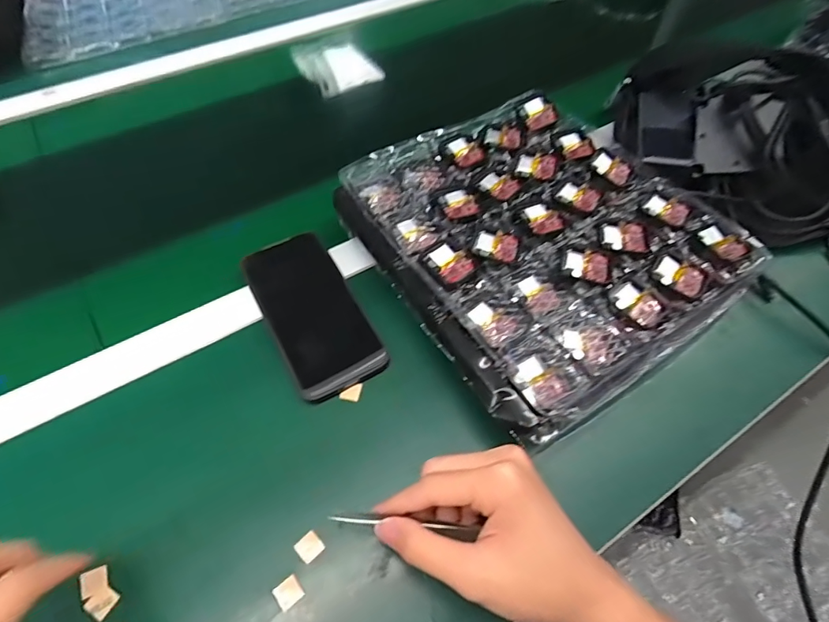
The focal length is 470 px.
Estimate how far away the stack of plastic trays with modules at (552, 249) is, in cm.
43.1
